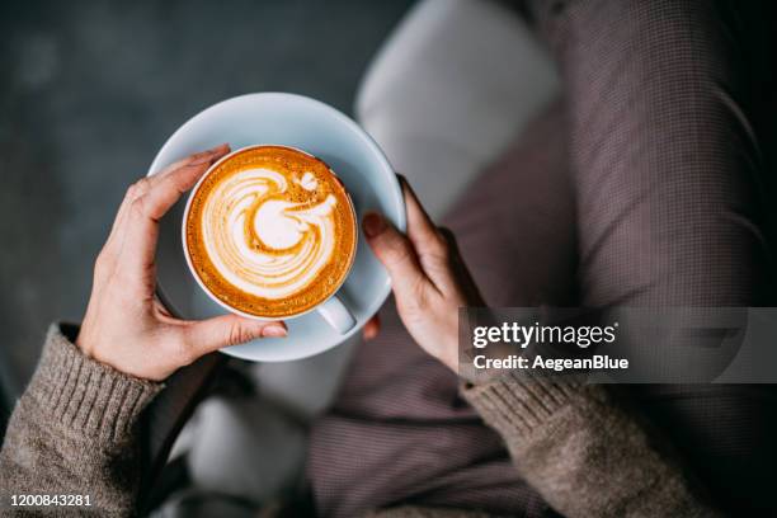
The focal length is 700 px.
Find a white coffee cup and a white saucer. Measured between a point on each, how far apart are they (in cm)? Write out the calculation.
White coffee cup: at (323, 309), depth ≈ 37.5 cm
White saucer: at (316, 141), depth ≈ 41.2 cm
Offset across the image ≈ 9.7 cm
Depth offset = 41.2 - 37.5 = 3.7 cm
Straight-line distance = √(offset across the image² + depth offset²) = √(9.7² + 3.7²) = 10.4 cm
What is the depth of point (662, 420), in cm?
44.6
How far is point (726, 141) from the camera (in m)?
0.450
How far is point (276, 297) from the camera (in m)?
0.370
